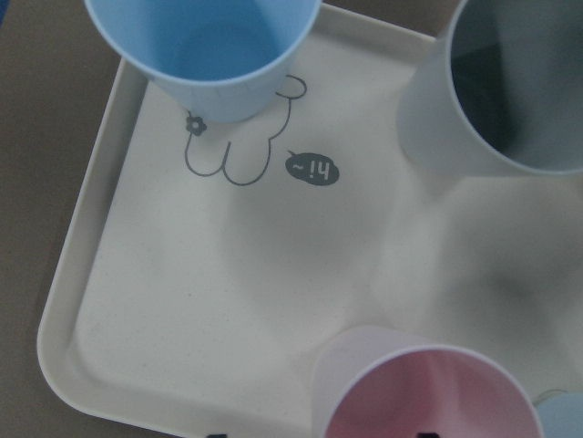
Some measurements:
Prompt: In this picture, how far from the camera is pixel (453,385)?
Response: approx. 19.1cm

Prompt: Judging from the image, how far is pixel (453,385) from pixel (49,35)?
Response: approx. 25.8cm

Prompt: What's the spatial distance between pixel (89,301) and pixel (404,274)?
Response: approx. 15.9cm

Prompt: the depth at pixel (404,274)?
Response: approx. 22.1cm

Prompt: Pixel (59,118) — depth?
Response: approx. 21.1cm

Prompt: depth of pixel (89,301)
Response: approx. 20.8cm

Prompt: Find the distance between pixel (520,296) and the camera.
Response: approx. 22.6cm

